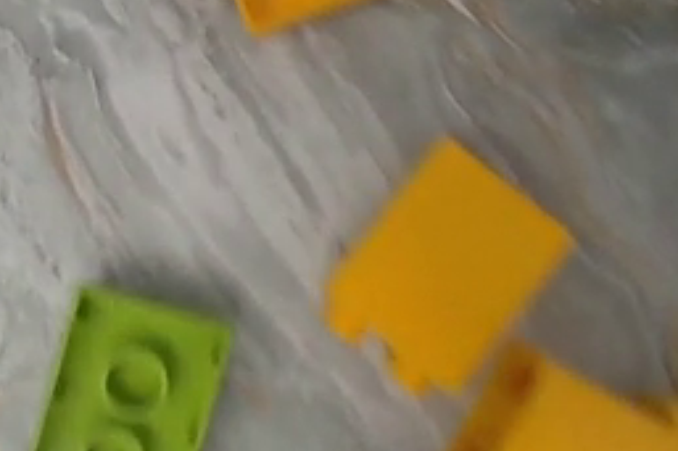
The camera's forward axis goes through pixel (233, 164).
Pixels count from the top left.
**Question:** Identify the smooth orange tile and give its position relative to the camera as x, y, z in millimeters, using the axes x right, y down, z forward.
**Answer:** (40, 18, 194)

